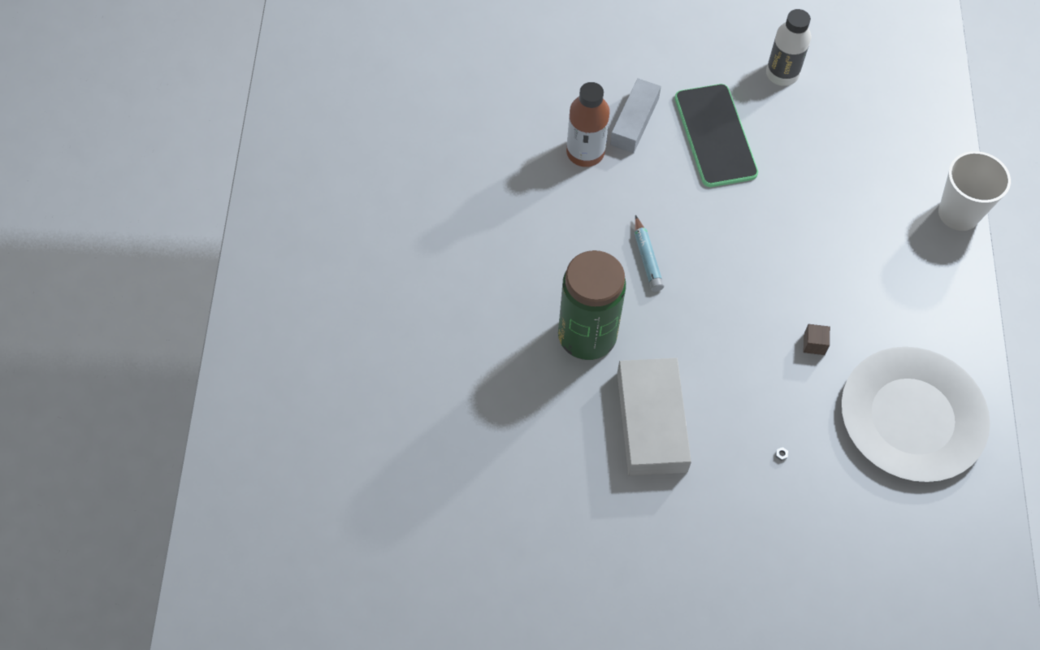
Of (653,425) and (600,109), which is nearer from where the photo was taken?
(653,425)

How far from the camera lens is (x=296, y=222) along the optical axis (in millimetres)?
1717

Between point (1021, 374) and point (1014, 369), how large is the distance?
0.052 feet

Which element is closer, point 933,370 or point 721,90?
point 933,370

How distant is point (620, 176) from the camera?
175.8 centimetres

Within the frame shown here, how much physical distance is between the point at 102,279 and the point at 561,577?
1447 millimetres

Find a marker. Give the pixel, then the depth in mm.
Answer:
[648,257], 1683 mm

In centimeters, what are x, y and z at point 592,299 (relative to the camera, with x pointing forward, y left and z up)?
(150.3, -8.1, 2.8)

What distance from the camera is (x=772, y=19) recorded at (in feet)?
6.182

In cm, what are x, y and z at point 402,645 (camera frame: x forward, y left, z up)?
(146.8, 12.7, -34.7)

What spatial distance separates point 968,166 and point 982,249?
10.8 centimetres

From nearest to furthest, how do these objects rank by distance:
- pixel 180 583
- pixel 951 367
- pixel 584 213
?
pixel 180 583, pixel 951 367, pixel 584 213

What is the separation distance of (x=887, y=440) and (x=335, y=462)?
644 mm

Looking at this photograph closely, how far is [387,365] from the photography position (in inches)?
63.98

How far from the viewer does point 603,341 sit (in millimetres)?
1591

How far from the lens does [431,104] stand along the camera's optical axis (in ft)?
5.926

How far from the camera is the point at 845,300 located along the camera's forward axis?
1.678m

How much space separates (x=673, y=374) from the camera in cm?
158.9
